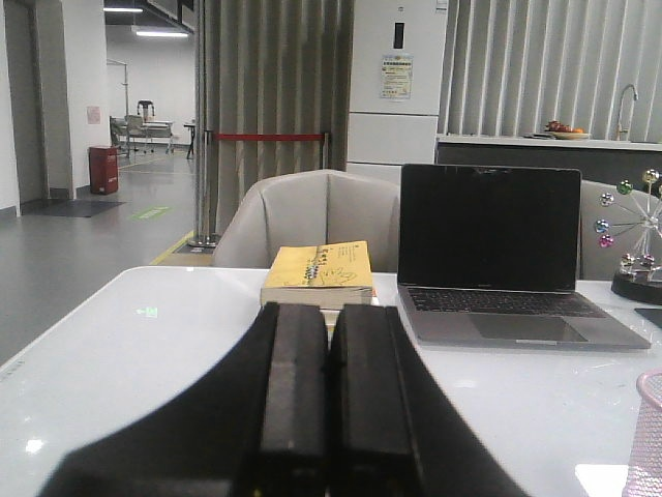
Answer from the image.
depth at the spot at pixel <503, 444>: 46 cm
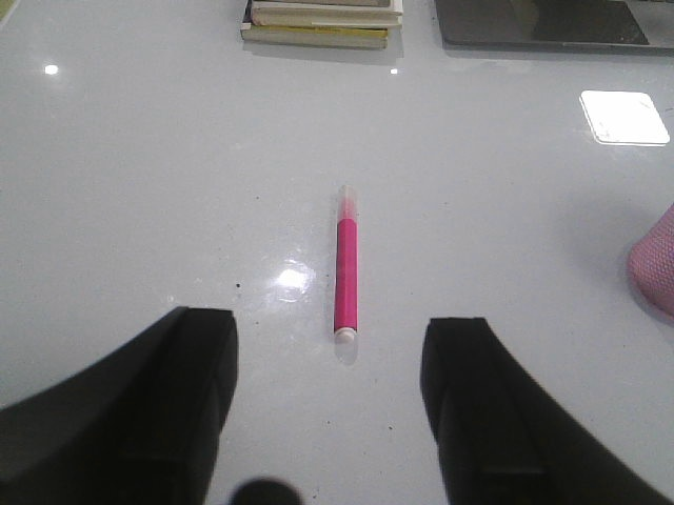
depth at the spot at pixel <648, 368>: 35 cm
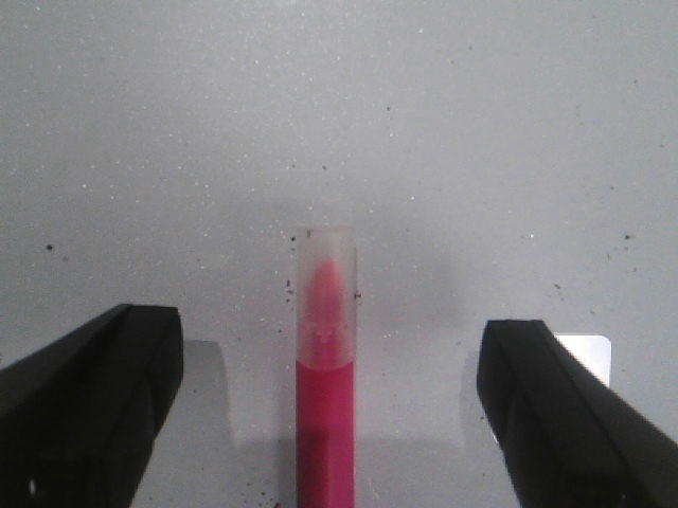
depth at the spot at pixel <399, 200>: 14 cm
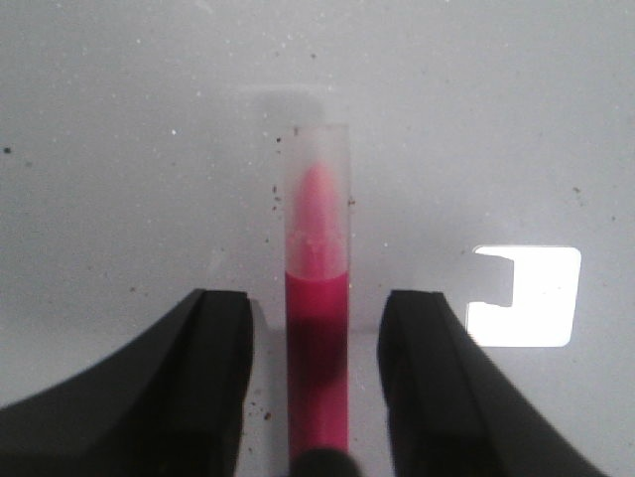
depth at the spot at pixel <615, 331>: 13 cm
